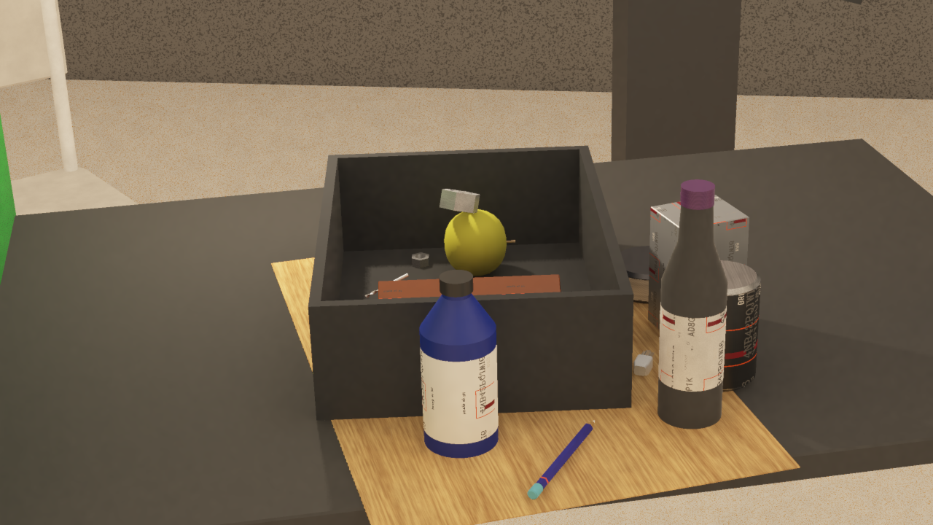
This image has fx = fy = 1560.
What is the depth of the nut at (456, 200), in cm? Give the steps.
True size: about 4.1 cm
Edge pixels: (441, 198), (478, 204)
Size in pixels = sqrt((478 - 441)^2 + (204 - 198)^2) = 37 px
Depth = focal length * true size / size in pixels = 1560 * 4.1 / 37 = 172.9 cm
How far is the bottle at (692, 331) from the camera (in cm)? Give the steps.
True size: about 23.7 cm
Edge pixels: (689, 429), (697, 179)
Size in pixels = sqrt((697 - 689)^2 + (429 - 179)^2) = 250 px
Depth = focal length * true size / size in pixels = 1560 * 23.7 / 250 = 147.9 cm
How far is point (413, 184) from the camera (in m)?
1.802
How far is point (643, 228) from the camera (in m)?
1.883
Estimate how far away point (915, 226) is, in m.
1.867
